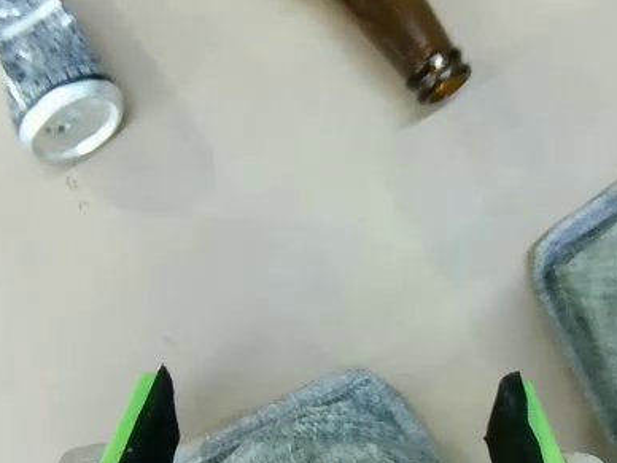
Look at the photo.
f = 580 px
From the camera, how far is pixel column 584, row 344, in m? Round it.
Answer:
approximately 0.22 m
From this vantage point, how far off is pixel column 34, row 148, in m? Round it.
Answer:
approximately 0.24 m
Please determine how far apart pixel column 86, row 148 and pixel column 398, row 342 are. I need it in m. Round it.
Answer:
approximately 0.17 m
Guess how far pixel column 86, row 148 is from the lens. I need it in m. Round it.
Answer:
approximately 0.26 m
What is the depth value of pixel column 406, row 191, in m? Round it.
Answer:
approximately 0.25 m
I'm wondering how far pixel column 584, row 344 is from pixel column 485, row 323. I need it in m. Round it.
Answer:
approximately 0.04 m
